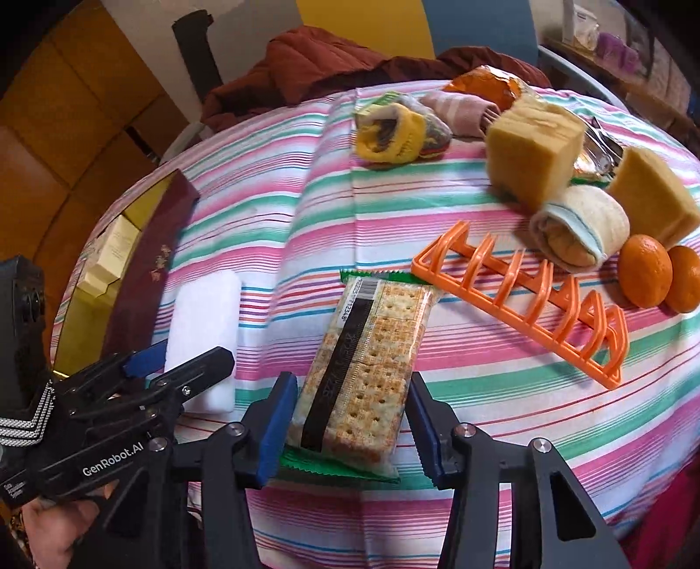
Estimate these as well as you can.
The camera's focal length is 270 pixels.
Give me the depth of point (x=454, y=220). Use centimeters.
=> Around 17.0cm.
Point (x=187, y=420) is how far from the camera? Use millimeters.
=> Around 163mm.
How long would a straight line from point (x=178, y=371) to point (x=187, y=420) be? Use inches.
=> Around 3.1in.
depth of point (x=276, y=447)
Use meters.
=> Around 0.082m.
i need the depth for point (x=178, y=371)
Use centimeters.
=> Around 11.6cm.
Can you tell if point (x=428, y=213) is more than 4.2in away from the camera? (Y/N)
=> Y.
